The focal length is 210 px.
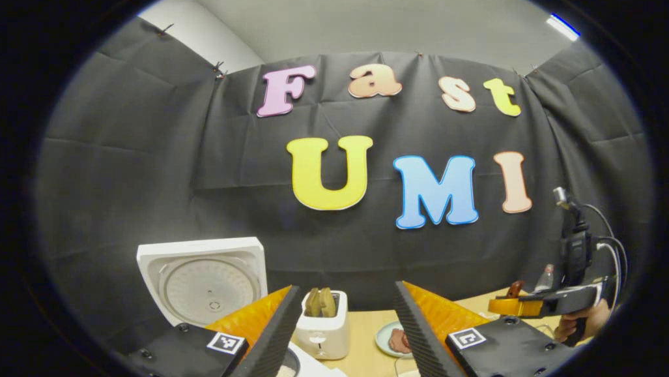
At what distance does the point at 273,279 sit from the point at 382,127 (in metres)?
0.887

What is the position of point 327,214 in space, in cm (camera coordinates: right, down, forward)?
(-2.6, 11.9, 82.0)

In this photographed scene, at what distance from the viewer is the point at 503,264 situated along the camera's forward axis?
2.171 feet

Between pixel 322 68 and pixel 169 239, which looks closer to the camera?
pixel 169 239

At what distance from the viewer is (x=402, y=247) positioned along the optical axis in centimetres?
76.5

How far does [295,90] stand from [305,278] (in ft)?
3.273

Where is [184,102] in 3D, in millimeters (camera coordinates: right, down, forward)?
(-780, -512, 783)

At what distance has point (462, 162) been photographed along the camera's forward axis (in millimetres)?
757

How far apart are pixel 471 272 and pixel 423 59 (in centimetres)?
121.5

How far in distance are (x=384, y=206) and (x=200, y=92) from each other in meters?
1.196

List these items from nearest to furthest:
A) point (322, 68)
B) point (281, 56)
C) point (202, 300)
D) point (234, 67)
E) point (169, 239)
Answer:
point (202, 300) → point (169, 239) → point (322, 68) → point (234, 67) → point (281, 56)

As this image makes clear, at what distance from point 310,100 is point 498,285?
1365mm

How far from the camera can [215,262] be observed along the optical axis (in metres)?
0.323

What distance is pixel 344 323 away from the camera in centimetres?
43.0

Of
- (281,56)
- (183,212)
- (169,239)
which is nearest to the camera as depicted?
(169,239)

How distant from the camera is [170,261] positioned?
25.2 centimetres

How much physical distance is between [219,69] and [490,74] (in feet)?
5.536

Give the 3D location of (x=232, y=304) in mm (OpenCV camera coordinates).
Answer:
(-226, 283, 349)

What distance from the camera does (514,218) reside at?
0.674 meters

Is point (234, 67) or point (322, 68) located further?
point (234, 67)

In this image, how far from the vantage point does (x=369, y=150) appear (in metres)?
0.839

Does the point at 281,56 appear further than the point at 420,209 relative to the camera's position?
Yes

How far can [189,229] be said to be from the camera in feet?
2.590
